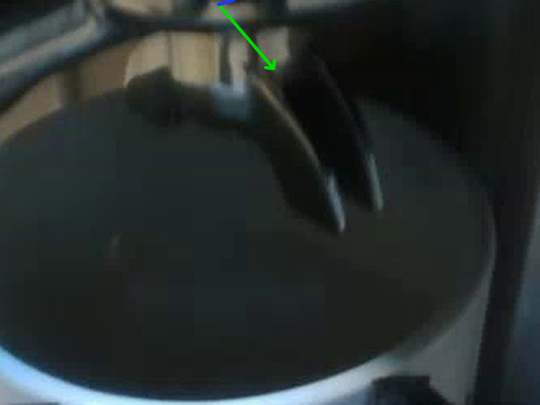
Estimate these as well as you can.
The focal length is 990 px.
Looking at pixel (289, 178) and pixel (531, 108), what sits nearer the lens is pixel (289, 178).
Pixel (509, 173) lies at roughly 173 millimetres from the camera.
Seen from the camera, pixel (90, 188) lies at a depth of 177 millimetres.
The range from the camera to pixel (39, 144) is 175 millimetres.
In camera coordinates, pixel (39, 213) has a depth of 167 millimetres.
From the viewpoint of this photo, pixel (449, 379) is 142 millimetres away.
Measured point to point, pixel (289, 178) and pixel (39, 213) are 54 millimetres apart.
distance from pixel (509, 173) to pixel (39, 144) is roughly 82 millimetres
